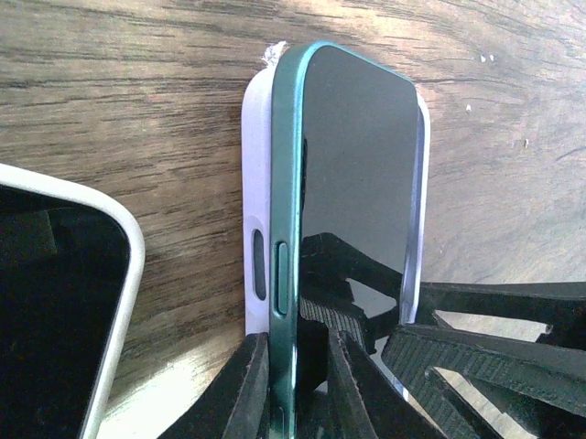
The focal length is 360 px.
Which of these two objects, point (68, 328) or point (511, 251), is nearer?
point (68, 328)

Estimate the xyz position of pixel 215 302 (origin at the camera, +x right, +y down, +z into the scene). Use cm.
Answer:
(-2.3, 2.3, 10.2)

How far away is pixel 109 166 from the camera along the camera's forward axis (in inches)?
3.17

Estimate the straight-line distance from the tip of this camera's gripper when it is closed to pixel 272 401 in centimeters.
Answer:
1.4

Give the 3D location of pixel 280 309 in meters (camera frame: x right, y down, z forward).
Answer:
(-0.004, 0.021, 0.086)

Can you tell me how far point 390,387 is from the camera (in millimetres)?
62

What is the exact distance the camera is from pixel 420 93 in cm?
14.4

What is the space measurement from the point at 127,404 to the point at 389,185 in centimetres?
9.7

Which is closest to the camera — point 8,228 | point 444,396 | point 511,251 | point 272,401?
point 8,228

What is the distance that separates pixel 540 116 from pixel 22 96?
0.25 metres

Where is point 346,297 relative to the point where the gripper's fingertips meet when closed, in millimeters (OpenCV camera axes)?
(14, -13, 8)

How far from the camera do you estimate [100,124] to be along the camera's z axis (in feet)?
0.26

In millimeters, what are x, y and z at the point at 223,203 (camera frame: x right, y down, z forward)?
(-20, -5, 99)

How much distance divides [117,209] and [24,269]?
0.75 inches

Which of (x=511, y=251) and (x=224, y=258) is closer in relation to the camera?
(x=224, y=258)

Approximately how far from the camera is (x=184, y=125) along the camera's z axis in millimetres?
89

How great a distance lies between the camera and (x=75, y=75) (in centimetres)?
7.4

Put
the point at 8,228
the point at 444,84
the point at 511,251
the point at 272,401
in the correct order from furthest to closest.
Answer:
the point at 511,251, the point at 444,84, the point at 272,401, the point at 8,228

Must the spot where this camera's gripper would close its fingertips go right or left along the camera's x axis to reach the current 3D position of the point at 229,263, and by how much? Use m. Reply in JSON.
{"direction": "left", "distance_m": 0.020}

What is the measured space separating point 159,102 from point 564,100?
26.3cm

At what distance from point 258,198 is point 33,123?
49 mm

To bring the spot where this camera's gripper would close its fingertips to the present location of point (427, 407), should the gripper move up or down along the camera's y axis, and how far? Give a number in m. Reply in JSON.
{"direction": "down", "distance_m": 0.025}

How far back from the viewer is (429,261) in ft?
0.55

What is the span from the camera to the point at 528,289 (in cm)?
13.6

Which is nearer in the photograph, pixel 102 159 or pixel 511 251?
pixel 102 159

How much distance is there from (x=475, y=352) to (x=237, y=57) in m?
0.11

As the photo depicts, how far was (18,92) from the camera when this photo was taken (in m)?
0.07
